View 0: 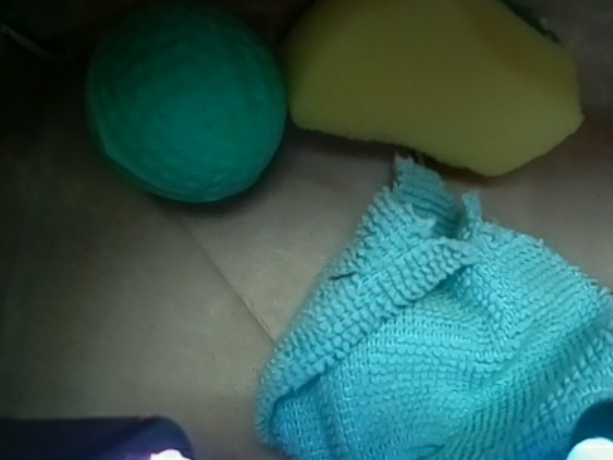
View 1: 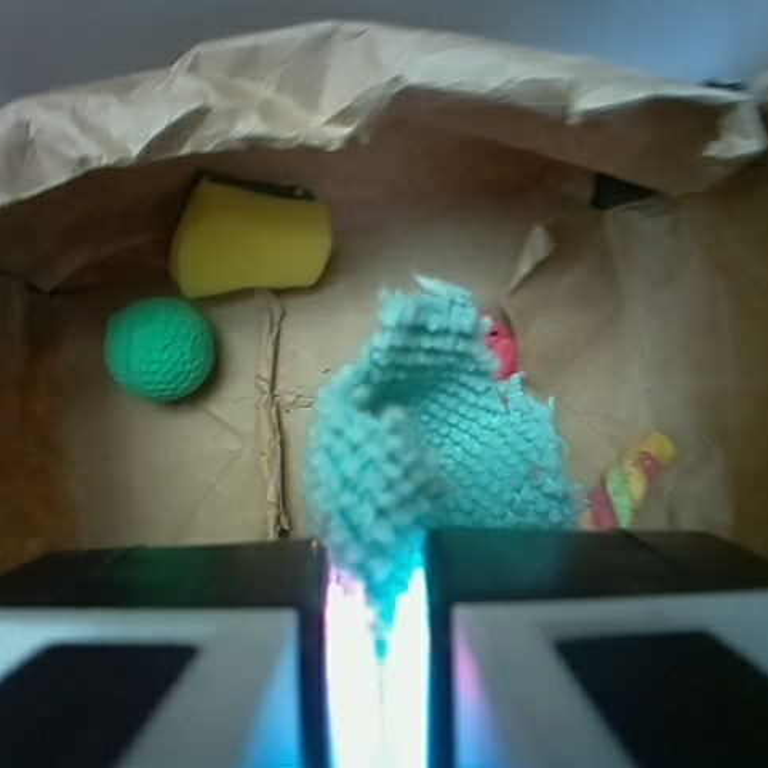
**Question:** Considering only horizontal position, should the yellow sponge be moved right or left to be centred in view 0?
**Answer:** Left

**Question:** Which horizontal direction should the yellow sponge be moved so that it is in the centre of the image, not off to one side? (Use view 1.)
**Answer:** Right

